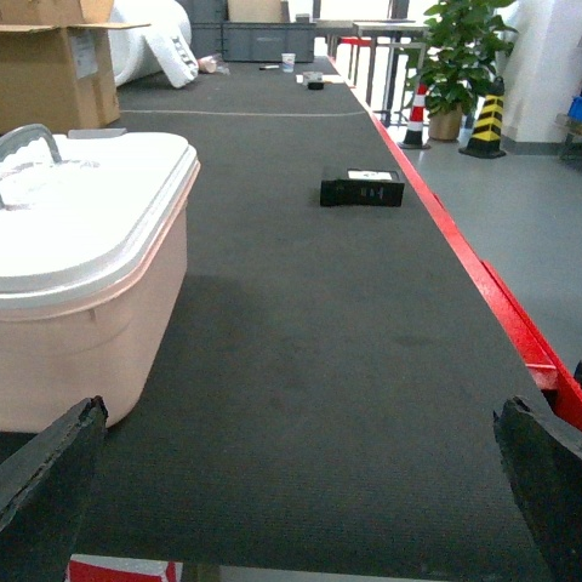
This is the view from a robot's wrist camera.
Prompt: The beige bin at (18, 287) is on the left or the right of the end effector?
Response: Left.

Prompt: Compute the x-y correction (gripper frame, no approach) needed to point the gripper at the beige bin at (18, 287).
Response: 0.143 m left; 0.058 m down.

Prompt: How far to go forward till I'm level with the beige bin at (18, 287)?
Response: 0.160 m.

